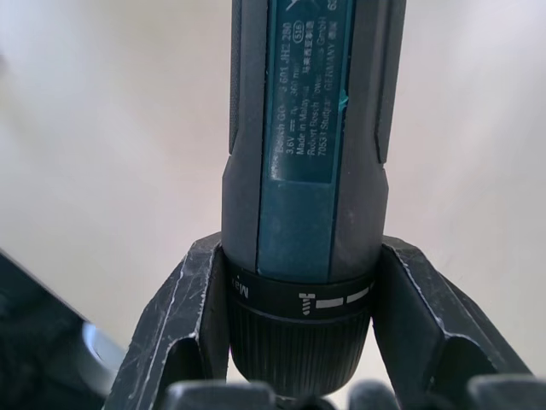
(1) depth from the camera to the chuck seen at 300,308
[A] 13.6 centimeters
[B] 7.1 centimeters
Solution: B
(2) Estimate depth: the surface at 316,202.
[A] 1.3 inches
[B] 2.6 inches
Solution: B
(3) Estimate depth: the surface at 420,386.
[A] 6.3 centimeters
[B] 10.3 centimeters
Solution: A
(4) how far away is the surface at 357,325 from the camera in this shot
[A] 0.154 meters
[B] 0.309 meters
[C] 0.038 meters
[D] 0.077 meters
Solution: D
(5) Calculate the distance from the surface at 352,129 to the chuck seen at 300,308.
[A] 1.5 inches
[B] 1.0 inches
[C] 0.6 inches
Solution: A
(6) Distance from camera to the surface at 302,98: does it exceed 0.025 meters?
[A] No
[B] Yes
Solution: B
